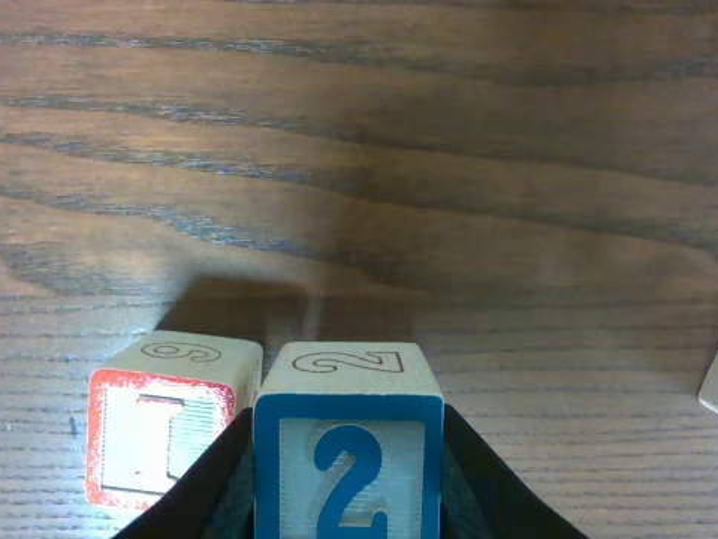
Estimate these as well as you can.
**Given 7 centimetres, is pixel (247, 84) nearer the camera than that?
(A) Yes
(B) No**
B

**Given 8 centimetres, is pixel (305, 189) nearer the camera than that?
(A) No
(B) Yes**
A

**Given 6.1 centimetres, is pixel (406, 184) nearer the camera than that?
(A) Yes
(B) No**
B

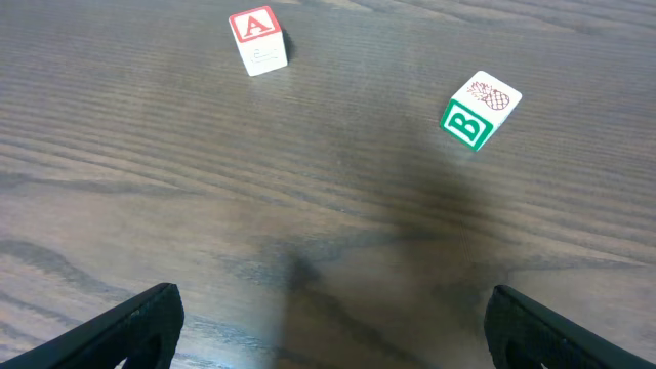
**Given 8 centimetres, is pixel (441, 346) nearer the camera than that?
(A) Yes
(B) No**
B

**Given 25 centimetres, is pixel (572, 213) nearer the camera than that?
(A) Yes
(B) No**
A

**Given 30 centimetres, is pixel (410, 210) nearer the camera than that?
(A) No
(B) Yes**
B

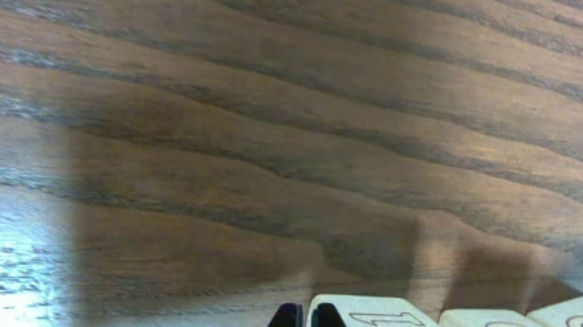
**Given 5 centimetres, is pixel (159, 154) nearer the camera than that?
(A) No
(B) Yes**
A

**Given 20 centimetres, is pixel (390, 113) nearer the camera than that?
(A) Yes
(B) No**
A

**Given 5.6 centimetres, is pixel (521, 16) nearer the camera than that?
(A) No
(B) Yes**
A

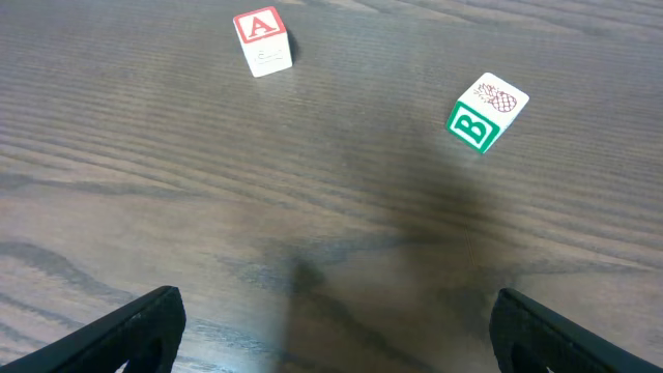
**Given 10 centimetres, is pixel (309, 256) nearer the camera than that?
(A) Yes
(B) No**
B

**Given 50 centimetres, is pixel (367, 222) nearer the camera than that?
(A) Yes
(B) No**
A

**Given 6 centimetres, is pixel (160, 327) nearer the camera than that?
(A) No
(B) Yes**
A

